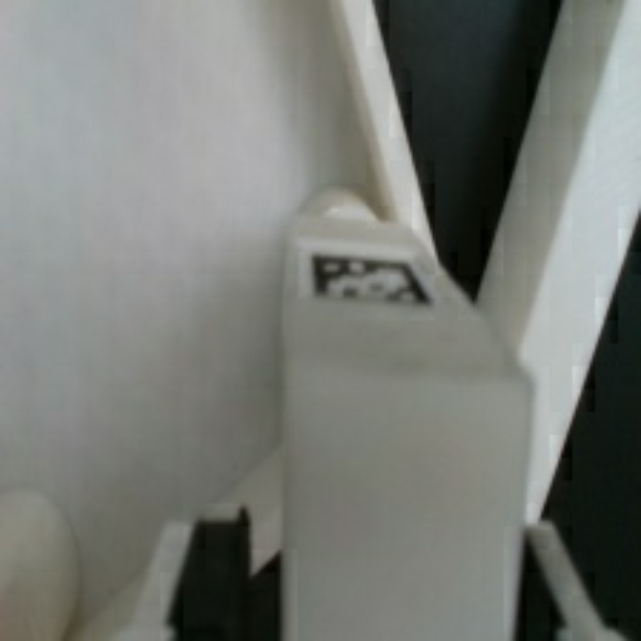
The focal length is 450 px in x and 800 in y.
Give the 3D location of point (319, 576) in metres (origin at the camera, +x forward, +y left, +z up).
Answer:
(0.067, 0.001, -0.022)

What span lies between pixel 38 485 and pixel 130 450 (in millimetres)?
29

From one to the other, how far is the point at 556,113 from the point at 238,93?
0.090m

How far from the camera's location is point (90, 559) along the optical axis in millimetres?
148

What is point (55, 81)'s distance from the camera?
4.93 inches

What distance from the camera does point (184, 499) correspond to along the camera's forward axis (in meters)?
0.148

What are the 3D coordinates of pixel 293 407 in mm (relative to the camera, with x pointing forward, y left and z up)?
(63, 4, -7)

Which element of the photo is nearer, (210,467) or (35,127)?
(35,127)

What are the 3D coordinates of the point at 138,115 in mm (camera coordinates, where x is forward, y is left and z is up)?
(129, 53, 32)

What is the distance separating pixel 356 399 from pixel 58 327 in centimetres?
11.1

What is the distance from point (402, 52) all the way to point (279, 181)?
0.043m

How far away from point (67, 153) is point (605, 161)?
0.476 ft

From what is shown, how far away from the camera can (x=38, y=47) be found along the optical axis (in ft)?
0.405

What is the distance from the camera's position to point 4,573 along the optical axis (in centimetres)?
12.5

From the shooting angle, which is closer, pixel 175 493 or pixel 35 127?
pixel 35 127

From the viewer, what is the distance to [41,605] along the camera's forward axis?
0.131 metres

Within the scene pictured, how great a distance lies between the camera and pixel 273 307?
0.461ft

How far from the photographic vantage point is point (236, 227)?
0.136 metres

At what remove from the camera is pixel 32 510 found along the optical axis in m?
0.139

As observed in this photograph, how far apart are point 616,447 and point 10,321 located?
0.661ft
